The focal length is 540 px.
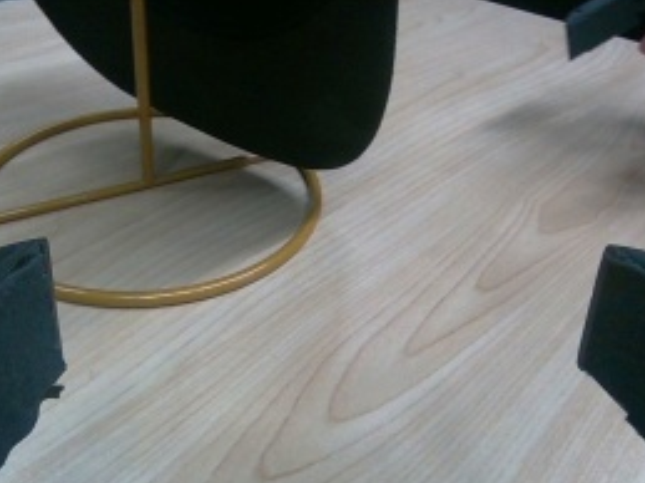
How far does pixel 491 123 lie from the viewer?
350mm

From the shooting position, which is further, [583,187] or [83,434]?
[583,187]

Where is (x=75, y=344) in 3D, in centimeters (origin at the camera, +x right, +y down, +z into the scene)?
(-8.2, 3.5, 17.3)

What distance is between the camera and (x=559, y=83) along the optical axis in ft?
1.378

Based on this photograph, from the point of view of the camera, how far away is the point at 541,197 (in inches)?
11.13

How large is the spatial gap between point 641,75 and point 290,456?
1.443ft

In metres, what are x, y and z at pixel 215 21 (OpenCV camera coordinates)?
(-0.040, -0.081, 0.197)

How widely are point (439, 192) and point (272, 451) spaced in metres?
0.166

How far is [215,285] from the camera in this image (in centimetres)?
19.8

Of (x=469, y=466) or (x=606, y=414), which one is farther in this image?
(x=606, y=414)

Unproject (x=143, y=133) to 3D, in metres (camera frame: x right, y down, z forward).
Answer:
(-0.078, -0.047, 0.230)

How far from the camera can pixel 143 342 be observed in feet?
0.582

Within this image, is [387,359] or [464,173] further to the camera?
[464,173]

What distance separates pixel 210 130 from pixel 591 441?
0.181 meters

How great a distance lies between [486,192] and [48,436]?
22.4cm

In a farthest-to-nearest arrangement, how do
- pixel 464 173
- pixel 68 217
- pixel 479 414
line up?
1. pixel 464 173
2. pixel 68 217
3. pixel 479 414

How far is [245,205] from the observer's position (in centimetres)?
24.7

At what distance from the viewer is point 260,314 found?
19.5cm

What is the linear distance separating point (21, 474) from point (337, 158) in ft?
0.503

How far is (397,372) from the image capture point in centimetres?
18.2

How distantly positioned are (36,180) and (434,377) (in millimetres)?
197

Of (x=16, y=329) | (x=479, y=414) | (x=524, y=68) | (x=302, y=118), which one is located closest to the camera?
(x=16, y=329)

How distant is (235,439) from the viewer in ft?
0.506
